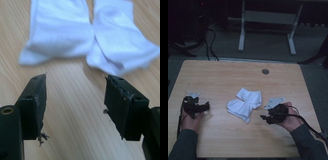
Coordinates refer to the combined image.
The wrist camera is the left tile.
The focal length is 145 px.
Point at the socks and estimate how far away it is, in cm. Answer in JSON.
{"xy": [87, 33], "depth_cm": 20.9}
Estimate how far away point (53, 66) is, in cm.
19.6
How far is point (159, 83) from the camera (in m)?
0.21
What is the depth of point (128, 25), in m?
0.23
